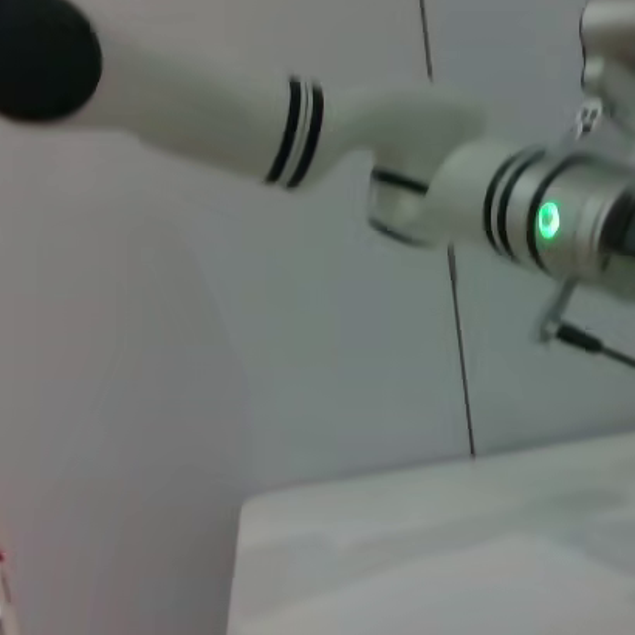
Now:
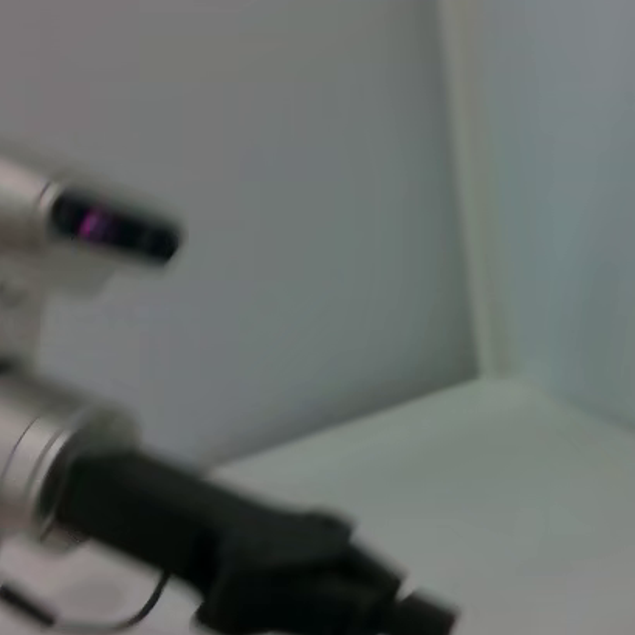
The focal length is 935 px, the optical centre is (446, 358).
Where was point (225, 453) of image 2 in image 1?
[611, 427]
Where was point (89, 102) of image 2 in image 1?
[562, 119]
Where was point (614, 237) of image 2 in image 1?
out of view
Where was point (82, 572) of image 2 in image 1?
[506, 484]
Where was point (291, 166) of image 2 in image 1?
out of view
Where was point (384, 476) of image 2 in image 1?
out of view
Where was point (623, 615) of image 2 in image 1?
out of view
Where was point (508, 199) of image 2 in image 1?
out of view
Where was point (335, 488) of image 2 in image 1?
out of view
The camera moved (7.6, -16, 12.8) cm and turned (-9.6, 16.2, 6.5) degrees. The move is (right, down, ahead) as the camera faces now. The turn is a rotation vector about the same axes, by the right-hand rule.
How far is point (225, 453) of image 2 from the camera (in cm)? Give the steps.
Match in image 1: (611, 427)
Lens distortion: small
Corrected for the turn = (611, 427) rotated by (9.6, -16.2, -6.5) degrees = (342, 265)
Parallax in y = 265 - 453 = -188 px
Pixels from centre = 265 - 358 = -93 px
Depth = (focal length × move down - pixels from centre × move ahead) / parallax = (935 × (-16) - (-93) × 12.8) / (-188) = (-14960 - (-1190.4)) / (-188) = -13769.6 / (-188) = 73.2 cm
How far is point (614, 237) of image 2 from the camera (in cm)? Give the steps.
Match in image 1: out of view, so can't triangulate
Depth ≈ 63.8 cm
